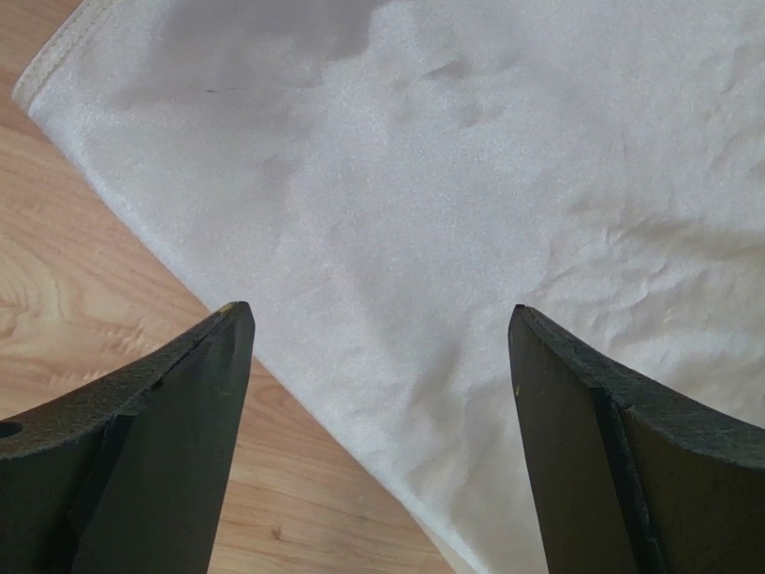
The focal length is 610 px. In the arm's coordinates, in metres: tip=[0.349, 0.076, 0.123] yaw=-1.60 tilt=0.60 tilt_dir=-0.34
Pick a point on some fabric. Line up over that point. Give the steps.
Fabric: pixel (426, 113)
Where the gripper would land: (327, 206)
Error right in the image: about 0.041 m
Error up in the image: about 0.038 m
Image right, in the arm's axes = (cos(yaw), sin(yaw)) = (cos(-1.60), sin(-1.60)) = (-0.029, -1.000)
Image up, in the arm's axes = (-sin(yaw), cos(yaw)) = (1.000, -0.029)
Move = error right * image right + error up * image up = 0.041 * (-0.029, -1.000) + 0.038 * (1.000, -0.029) = (0.037, -0.042) m
Target = tip + move = (0.349, 0.076) + (0.037, -0.042) = (0.386, 0.034) m
Distance to move = sqrt(0.037^2 + (-0.042)^2) = 0.056 m
Already lined up (within 0.02 m)? 0.056 >= 0.02, so no
